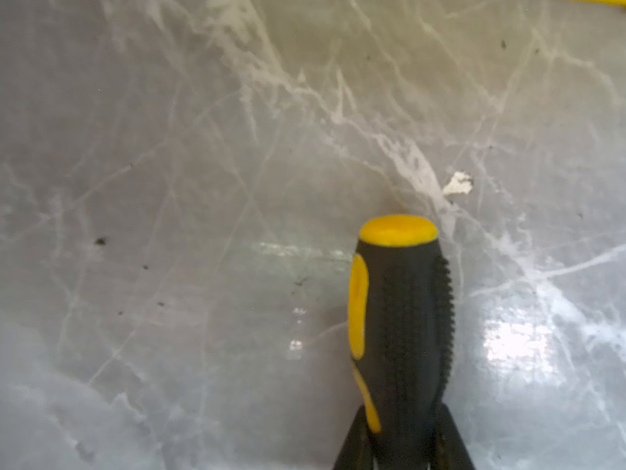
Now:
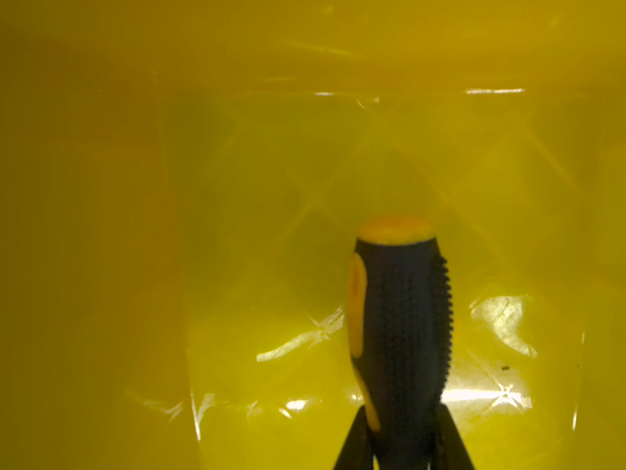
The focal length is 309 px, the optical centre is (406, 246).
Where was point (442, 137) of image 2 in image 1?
out of view
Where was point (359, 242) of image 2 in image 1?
moved
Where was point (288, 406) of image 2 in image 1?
out of view
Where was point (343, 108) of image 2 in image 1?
out of view
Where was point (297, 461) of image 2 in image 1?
out of view
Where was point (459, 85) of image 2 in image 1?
out of view
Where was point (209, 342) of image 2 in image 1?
out of view
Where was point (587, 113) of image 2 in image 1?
out of view
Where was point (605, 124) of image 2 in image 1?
out of view
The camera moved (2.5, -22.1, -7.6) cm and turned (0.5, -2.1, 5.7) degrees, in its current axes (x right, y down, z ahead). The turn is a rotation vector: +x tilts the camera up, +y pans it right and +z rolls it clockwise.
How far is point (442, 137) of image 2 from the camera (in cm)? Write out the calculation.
In image 1: out of view, so can't triangulate
Depth by eye ≈ 11.1 cm
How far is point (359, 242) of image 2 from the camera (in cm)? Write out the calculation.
In image 1: it moved, so can't triangulate
Depth by eye ≈ 6.9 cm
